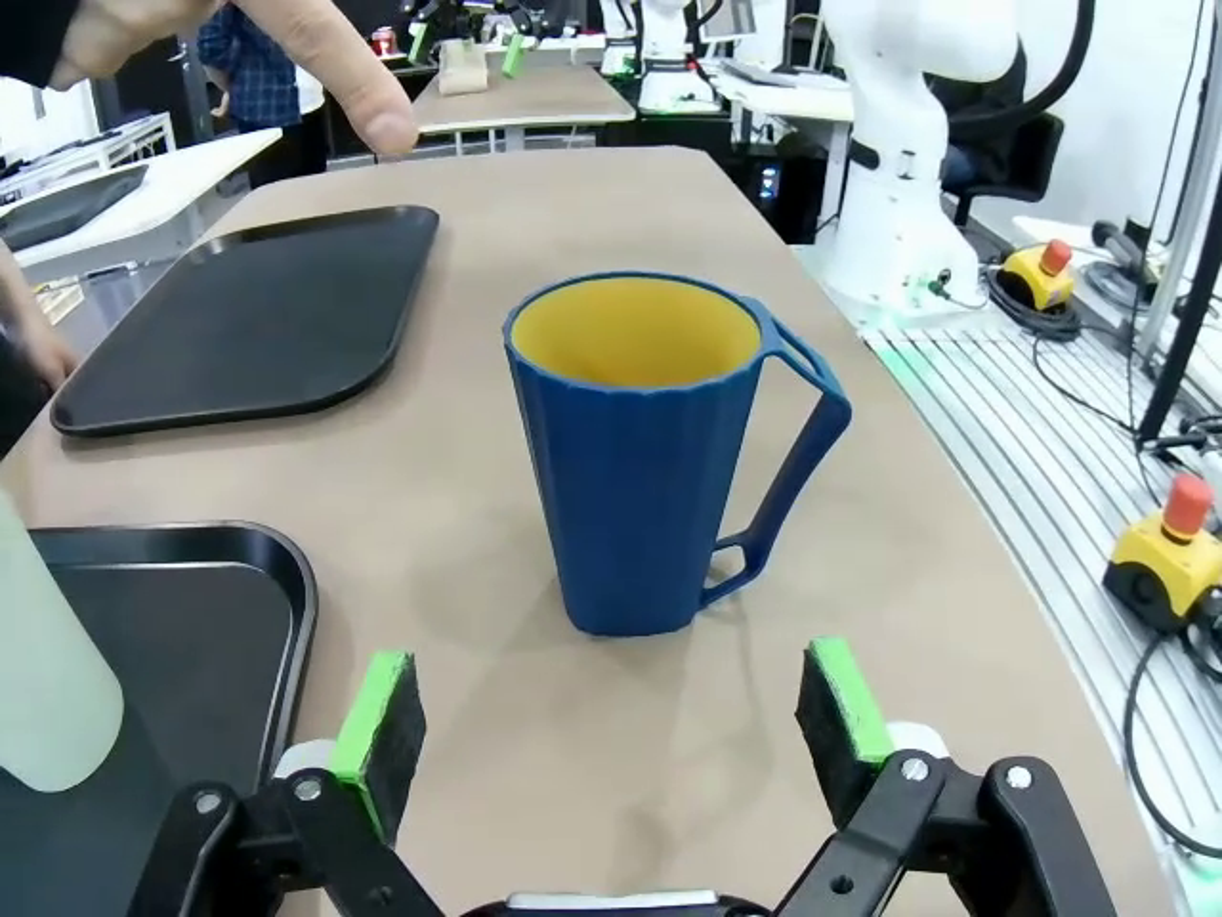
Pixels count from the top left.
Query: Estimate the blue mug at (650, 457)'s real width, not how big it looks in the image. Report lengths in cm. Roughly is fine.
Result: 10 cm.
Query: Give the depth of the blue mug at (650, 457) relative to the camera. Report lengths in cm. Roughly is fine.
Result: 19 cm.
